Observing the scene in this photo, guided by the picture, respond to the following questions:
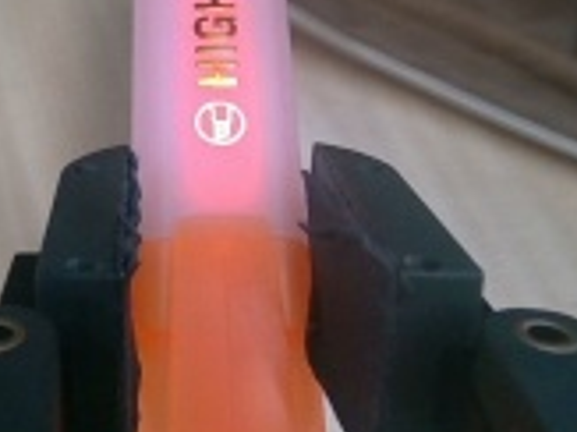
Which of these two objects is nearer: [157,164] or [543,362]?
[543,362]

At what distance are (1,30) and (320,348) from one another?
0.375ft

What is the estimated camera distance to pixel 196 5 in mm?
99

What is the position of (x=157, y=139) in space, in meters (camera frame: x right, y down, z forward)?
(-0.016, -0.009, 0.092)

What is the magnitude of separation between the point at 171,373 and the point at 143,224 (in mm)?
19

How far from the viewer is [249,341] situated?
0.268 ft

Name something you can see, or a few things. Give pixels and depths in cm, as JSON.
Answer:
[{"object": "highlighter", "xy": [221, 97], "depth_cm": 9.5}]

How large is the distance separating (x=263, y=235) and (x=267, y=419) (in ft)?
0.07

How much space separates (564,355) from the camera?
70mm

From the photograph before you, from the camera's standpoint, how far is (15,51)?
6.23 inches

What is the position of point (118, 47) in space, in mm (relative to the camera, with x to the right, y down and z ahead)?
(-37, -37, 162)

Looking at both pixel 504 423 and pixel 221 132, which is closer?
pixel 504 423

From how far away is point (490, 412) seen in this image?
6.9 centimetres

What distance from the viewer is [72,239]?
0.240ft

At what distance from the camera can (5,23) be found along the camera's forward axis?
16.0 cm

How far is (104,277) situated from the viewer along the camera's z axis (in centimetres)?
6.8

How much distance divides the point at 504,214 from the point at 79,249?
10.7 cm
